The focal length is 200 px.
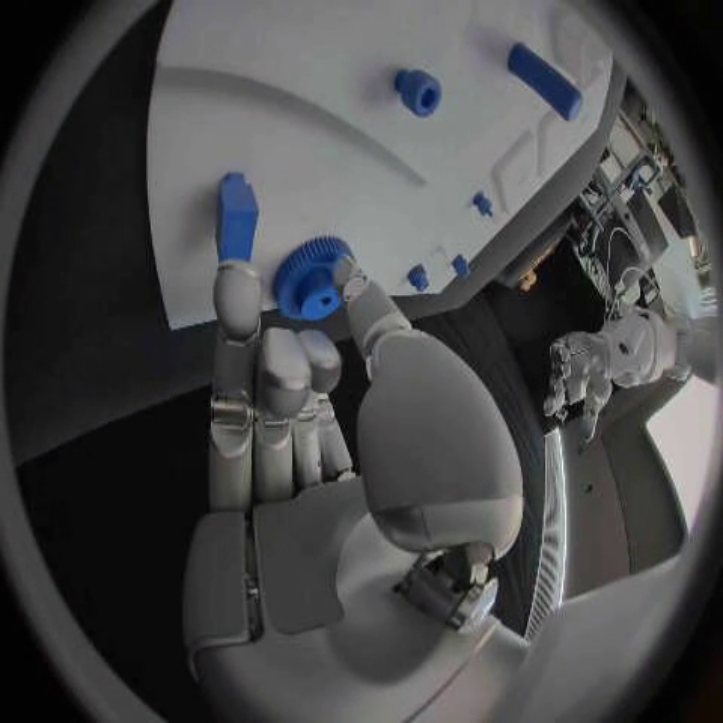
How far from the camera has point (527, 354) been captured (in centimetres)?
184.1

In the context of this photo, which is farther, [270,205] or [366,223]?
[366,223]

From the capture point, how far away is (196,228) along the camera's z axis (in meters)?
0.07

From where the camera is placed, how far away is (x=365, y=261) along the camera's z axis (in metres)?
0.16

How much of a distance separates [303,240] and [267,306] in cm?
5.3

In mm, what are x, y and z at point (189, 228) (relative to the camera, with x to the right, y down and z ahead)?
(-71, -46, 62)

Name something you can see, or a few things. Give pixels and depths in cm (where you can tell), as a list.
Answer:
- toothed gear (309, 277): 11.8 cm
- long peg (543, 79)
- hollow bushing (417, 91)
- block (234, 216): 5.0 cm

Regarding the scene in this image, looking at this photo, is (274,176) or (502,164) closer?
(274,176)

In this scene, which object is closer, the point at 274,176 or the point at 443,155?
the point at 274,176

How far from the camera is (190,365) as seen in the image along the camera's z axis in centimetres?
14.0

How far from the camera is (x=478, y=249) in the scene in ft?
0.88

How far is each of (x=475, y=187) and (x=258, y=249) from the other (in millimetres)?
180

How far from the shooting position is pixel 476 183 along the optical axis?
13.2cm

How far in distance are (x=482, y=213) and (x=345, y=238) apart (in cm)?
13.9

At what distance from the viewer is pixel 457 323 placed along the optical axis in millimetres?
1258

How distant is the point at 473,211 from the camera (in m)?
0.17

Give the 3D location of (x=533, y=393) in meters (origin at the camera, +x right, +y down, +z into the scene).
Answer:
(2.073, 0.303, 1.789)

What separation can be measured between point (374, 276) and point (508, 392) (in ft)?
5.66
